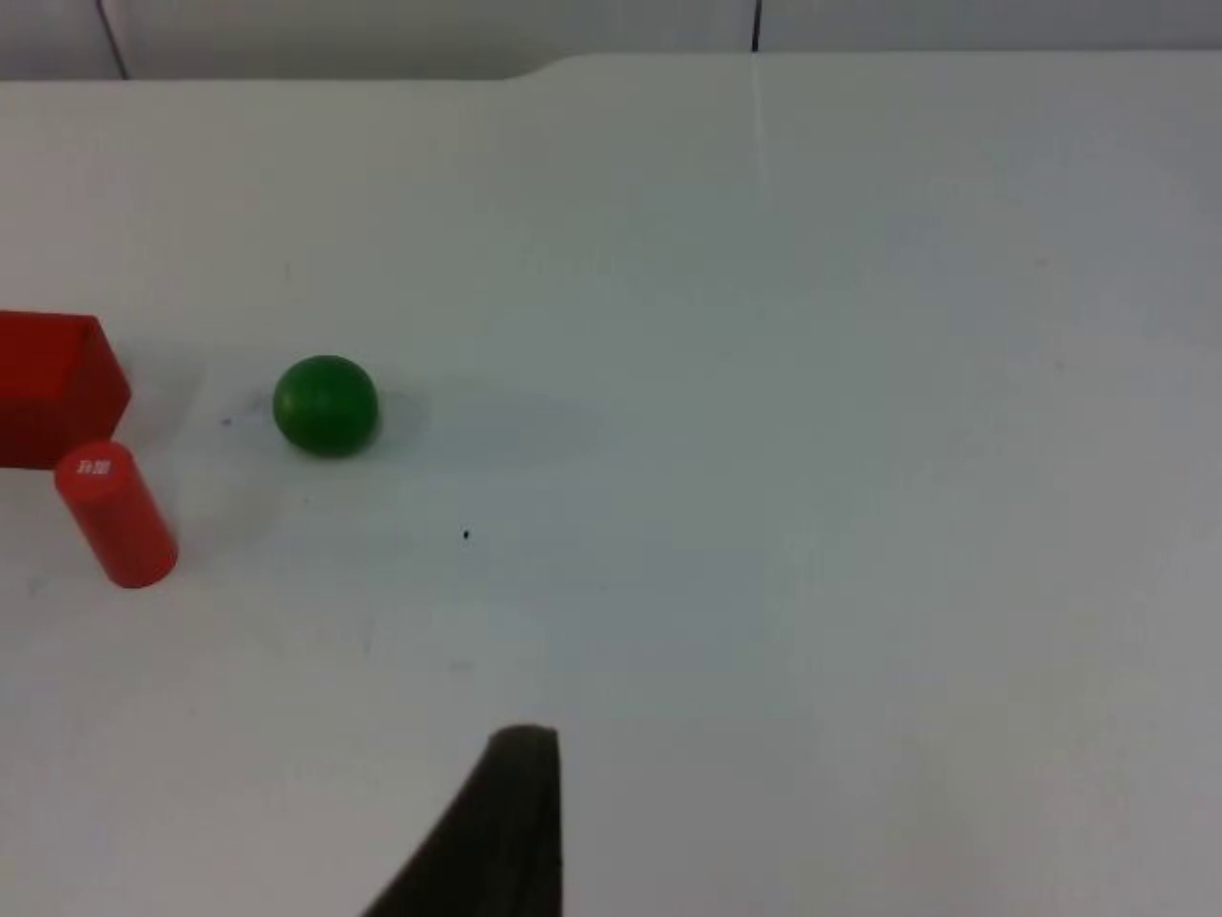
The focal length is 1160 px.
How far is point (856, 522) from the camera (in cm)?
49.8
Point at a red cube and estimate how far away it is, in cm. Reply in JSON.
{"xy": [48, 386], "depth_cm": 48.1}
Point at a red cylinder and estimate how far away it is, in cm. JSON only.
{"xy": [115, 514], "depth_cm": 44.2}
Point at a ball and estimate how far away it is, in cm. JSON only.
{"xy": [325, 405], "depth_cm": 49.9}
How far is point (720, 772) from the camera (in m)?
0.42
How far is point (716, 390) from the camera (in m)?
0.55
